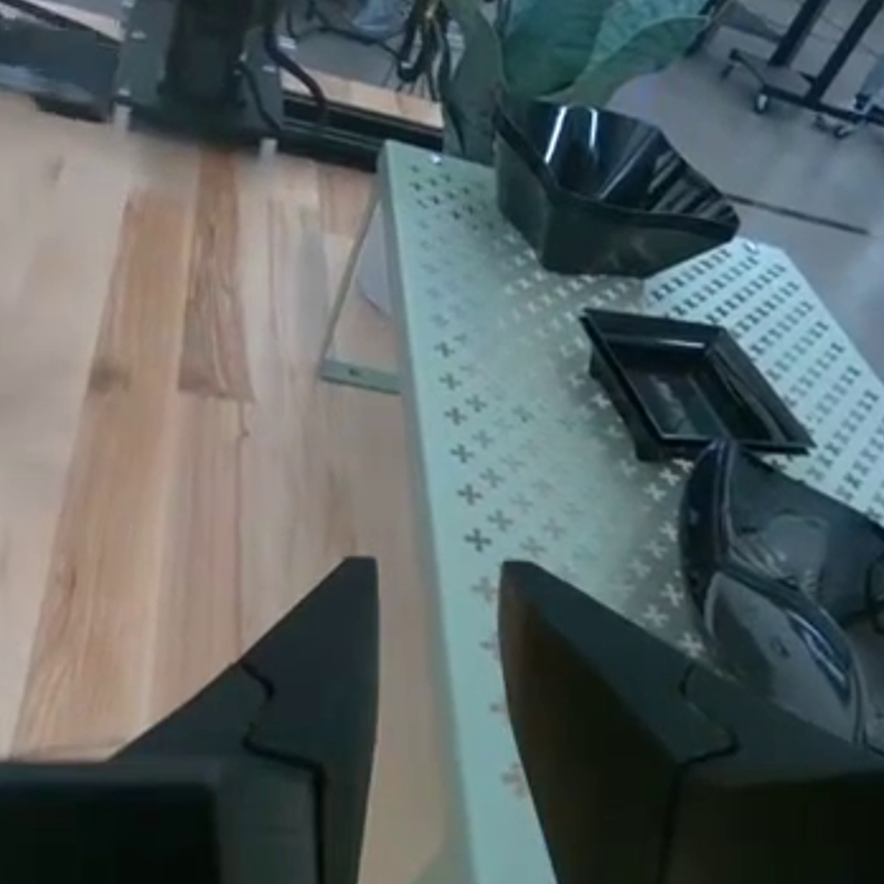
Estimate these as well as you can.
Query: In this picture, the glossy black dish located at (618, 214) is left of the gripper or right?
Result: right
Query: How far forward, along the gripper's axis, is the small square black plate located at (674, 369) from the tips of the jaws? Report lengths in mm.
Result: 189 millimetres
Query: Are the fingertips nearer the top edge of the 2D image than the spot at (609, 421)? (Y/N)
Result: N
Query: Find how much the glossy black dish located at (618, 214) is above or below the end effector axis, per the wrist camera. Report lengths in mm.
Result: up: 31 millimetres
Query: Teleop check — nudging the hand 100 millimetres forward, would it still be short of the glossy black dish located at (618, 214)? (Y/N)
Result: Y
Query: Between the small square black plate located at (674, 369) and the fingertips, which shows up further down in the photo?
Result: the fingertips
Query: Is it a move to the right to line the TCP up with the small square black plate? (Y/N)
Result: Y
